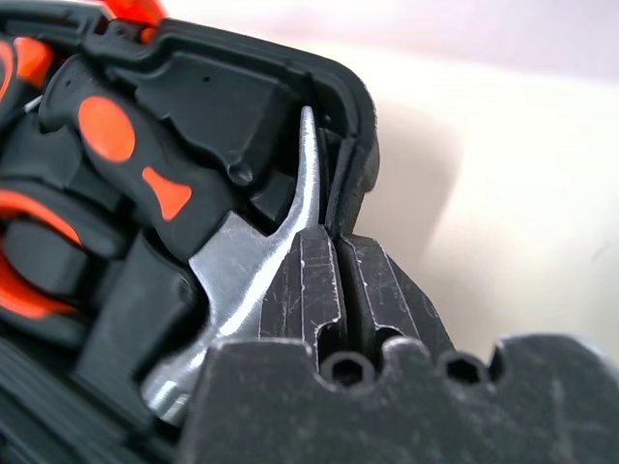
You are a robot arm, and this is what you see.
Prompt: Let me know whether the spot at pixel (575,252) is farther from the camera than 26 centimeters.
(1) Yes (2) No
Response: 2

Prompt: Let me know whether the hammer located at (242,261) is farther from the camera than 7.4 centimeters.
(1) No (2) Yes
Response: 2

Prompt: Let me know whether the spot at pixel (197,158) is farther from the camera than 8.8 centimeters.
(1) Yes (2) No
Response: 1

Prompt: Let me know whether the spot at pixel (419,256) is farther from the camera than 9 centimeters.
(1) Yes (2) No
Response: 1

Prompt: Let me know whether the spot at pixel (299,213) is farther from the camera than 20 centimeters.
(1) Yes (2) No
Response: 2

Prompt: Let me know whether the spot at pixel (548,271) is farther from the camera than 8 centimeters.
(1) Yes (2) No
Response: 1

